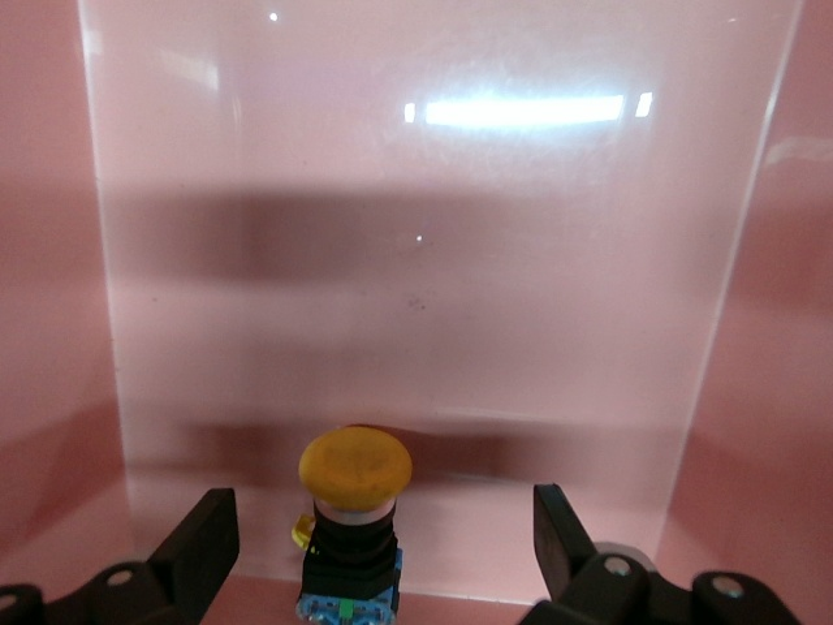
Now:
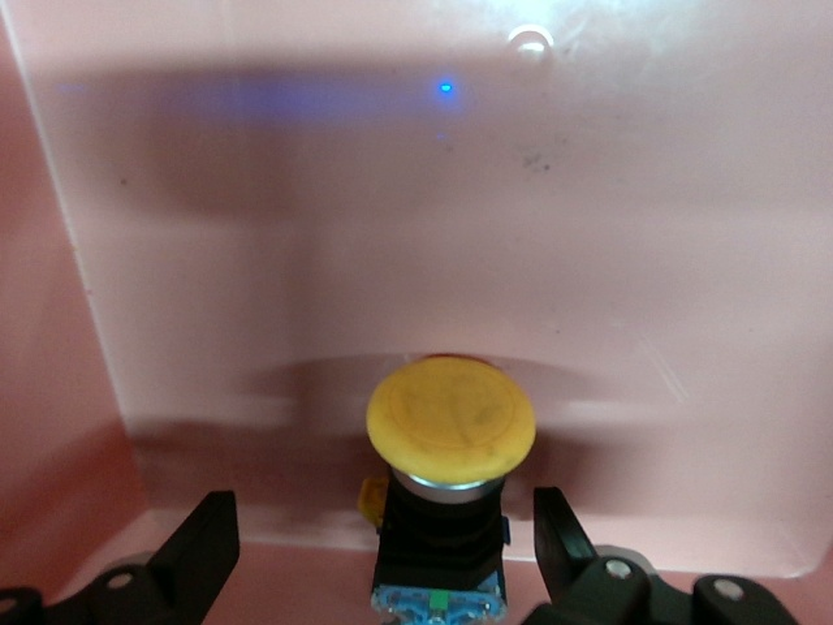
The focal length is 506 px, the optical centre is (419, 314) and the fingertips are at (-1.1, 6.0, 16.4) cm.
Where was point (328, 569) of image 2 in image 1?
[266, 594]
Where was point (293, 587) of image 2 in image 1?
[236, 607]
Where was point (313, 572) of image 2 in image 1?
[253, 596]
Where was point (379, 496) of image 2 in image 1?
[307, 528]
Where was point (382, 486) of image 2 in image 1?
[309, 520]
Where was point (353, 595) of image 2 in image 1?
[283, 614]
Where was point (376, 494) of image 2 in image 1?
[305, 526]
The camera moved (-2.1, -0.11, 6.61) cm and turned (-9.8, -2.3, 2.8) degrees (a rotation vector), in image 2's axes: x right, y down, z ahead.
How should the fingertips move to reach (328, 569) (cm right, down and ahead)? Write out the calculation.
Match in image 1: (266, 594)
Lens distortion: small
With the camera's turn undone = (266, 594) rotated by (9.8, 2.3, -2.8) degrees = (309, 494)
Shift in y = 494 - 569 = -75 px
Pixels from centre = 494 - 314 = 180 px
Depth = (focal length · move down - pixels from centre · move ahead) / shift = (506 · (-0.11) - 180 · 6.61) / (-75) = (-55.66 - 1189.8) / (-75) = -1245.46 / (-75) = 16.6 cm
Right of the camera = (x - centre x) · depth / focal length = (328 - 419) · 16.6 / 506 = -3.0 cm
Down from the camera = (y - centre y) · depth / focal length = (569 - 314) · 16.6 / 506 = 8.4 cm
From the fingertips = (right, down, depth) - fingertips = (-3.0, 8.4, 16.6) - (-1.1, 6.0, 16.4) = (-1.9, 2.4, 0.2) cm
Between the fingers? no
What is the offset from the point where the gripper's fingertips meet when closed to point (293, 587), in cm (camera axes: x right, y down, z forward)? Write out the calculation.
Match in image 1: (236, 607)
Lens distortion: small
With the camera's turn undone = (236, 607) rotated by (9.8, 2.3, -2.8) degrees = (283, 505)
Shift in y = 505 - 587 = -82 px
Pixels from centre = 505 - 314 = 191 px
Depth = (focal length · move down - pixels from centre · move ahead) / shift = (506 · (-0.11) - 191 · 6.61) / (-82) = (-55.66 - 1262.51) / (-82) = -1318.17 / (-82) = 16.1 cm
Right of the camera = (x - centre x) · depth / focal length = (293 - 419) · 16.1 / 506 = -4.0 cm
Down from the camera = (y - centre y) · depth / focal length = (587 - 314) · 16.1 / 506 = 8.7 cm
From the fingertips = (right, down, depth) - fingertips = (-4.0, 8.7, 16.1) - (-1.1, 6.0, 16.4) = (-2.9, 2.7, -0.3) cm
Between the fingers? no
